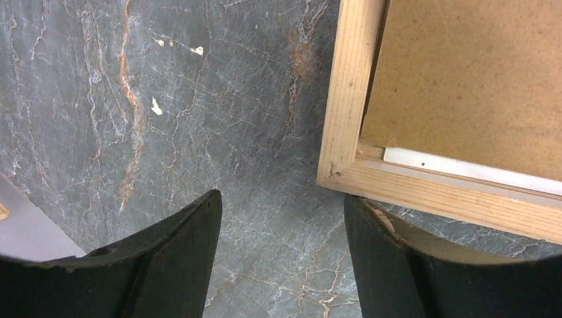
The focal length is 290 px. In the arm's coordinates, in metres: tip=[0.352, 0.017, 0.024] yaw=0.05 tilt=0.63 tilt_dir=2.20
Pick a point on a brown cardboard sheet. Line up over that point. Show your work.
Brown cardboard sheet: at (465, 99)
Going straight down, the gripper lands at: (290, 184)
Gap right in the image ~ 0.074 m
Gap up in the image ~ 0.053 m
Image right, in the arm's axes = (cos(yaw), sin(yaw)) = (cos(0.05), sin(0.05)) = (0.999, 0.050)
Image up, in the arm's axes = (-sin(yaw), cos(yaw)) = (-0.050, 0.999)
Move = gap right * image right + gap up * image up = 0.074 * (0.999, 0.050) + 0.053 * (-0.050, 0.999) = (0.071, 0.057) m
Goal = tip + move = (0.352, 0.017) + (0.071, 0.057) = (0.423, 0.074) m
Length of the move = sqrt(0.071**2 + 0.057**2) = 0.091 m
Lined up already (within 0.02 m)? 0.091 >= 0.02, so no
